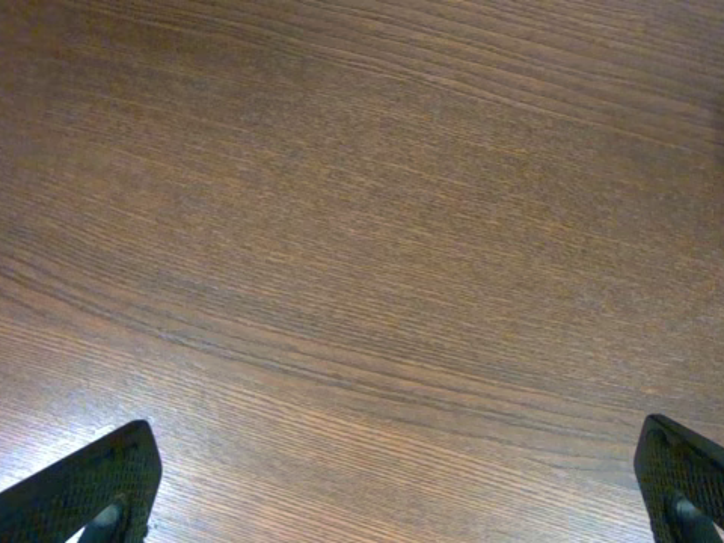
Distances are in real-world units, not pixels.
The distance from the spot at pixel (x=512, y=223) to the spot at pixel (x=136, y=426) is 7.8 inches.
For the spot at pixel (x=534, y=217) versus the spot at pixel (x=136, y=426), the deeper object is the spot at pixel (x=534, y=217).
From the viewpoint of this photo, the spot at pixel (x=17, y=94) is 11.3 inches away.
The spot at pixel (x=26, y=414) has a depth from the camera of 11.0 inches.
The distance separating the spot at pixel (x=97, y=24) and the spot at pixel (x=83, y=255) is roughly 5.0 inches.
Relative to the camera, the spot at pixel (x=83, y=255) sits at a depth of 10.9 inches.
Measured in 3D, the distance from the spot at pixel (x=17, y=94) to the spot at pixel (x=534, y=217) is 11.5 inches.
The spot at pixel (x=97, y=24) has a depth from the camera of 11.0 inches.
